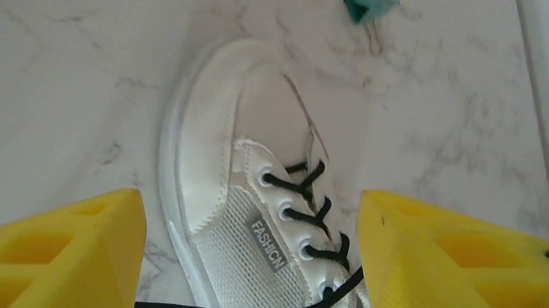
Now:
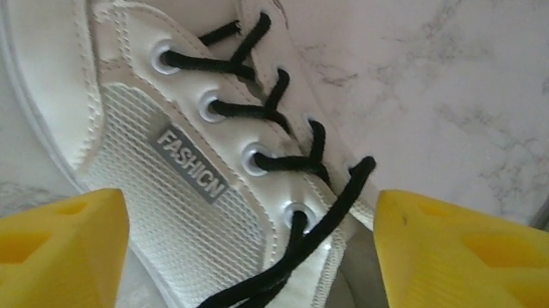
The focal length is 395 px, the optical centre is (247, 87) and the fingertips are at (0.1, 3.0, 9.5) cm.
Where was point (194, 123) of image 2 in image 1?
[274, 219]
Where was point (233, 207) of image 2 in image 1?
[287, 277]
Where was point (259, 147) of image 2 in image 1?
[310, 242]
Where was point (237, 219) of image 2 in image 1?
[287, 287]
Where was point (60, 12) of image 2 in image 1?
[215, 139]
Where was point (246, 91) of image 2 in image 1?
[307, 206]
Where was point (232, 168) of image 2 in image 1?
[291, 252]
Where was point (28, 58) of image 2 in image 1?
[188, 160]
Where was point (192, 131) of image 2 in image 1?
[272, 224]
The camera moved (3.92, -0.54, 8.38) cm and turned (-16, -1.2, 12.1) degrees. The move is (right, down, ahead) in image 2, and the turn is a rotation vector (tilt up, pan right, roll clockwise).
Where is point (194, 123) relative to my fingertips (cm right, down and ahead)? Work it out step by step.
Same point in image 1: (274, 219)
Lens distortion: small
With the camera's turn undone = (274, 219) rotated by (16, 1.2, -12.1) degrees = (295, 96)
Parallax in x = 295 - 194 = 101 px
Pixels from centre = 295 - 247 = 48 px
Depth = (focal length * move right - pixels from centre * move ahead) / parallax = (395 * 3.92 - 48 * 8.38) / 101 = (1548.4 - 402.24) / 101 = 1146.16 / 101 = 11.3 cm
Right of the camera = (x - centre x) * depth / focal length = (194 - 247) * 11.3 / 395 = -1.5 cm
Down from the camera = (y - centre y) * depth / focal length = (123 - 87) * 11.3 / 395 = 1.0 cm
Offset = (right, down, depth) - fingertips = (-1.5, 1.0, 11.3) - (0.1, 3.0, 9.5) = (-1.6, -2.0, 1.8) cm
Between the fingers? no
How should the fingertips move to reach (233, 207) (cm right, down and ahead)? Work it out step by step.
Same point in image 1: (287, 277)
Lens distortion: small
With the camera's turn undone = (287, 277) rotated by (16, 1.2, -12.1) degrees = (317, 143)
Parallax in x = 317 - 233 = 84 px
Pixels from centre = 317 - 247 = 70 px
Depth = (focal length * move right - pixels from centre * move ahead) / parallax = (395 * 3.92 - 70 * 8.38) / 84 = (1548.4 - 586.6) / 84 = 961.8 / 84 = 11.4 cm
Right of the camera = (x - centre x) * depth / focal length = (233 - 247) * 11.4 / 395 = -0.4 cm
Down from the camera = (y - centre y) * depth / focal length = (207 - 87) * 11.4 / 395 = 3.5 cm
Offset = (right, down, depth) - fingertips = (-0.4, 3.5, 11.4) - (0.1, 3.0, 9.5) = (-0.5, 0.5, 1.9) cm
Between the fingers? maybe
